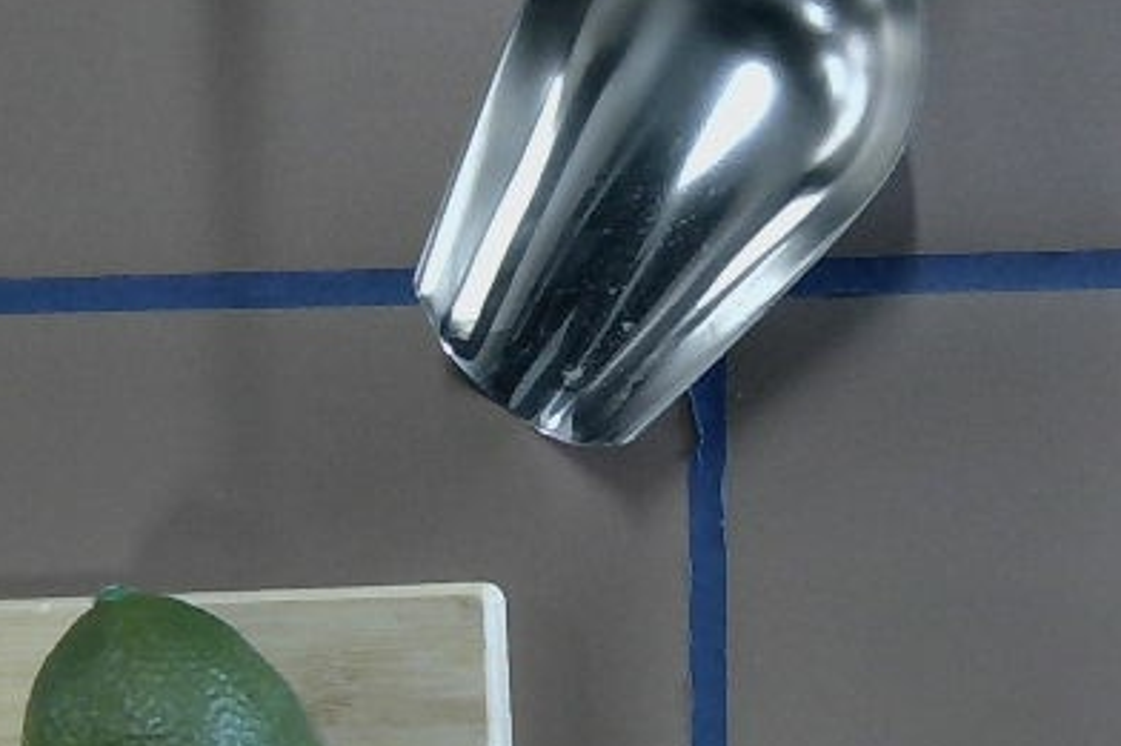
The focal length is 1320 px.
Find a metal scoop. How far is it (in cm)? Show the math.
Location: (699, 104)
Opposite edges: (515, 29), (885, 177)
Size in pixels = sqrt((885 - 515)^2 + (177 - 29)^2) = 399 px
Actual size: about 9.6 cm
Depth = focal length * actual size / size in pixels = 1320 * 9.6 / 399 = 31.8 cm
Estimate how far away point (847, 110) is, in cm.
31.7
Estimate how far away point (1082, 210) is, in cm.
34.2
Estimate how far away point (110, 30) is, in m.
0.370
